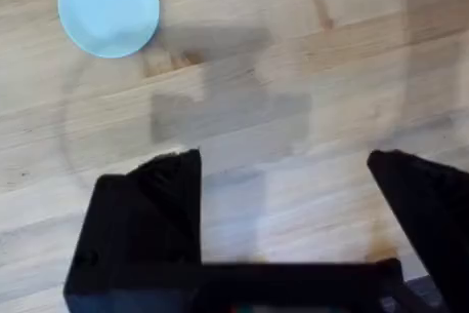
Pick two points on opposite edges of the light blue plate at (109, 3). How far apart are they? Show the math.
Real size ≈ 11.5 cm
Opposite edges: (57, 6), (159, 6)
Size in pixels = 159 - 57 = 102 px
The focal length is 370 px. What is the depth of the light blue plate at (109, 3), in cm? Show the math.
Depth = focal length × real size / size in pixels = 370 × 11.5 / 102 = 41.7 cm
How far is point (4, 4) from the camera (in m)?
0.429
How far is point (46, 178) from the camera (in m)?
0.462
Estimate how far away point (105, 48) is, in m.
0.437
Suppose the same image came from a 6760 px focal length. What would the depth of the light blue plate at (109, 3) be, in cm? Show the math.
Depth = focal length × real size / size in pixels = 6760 × 11.5 / 102 = 762.2 cm
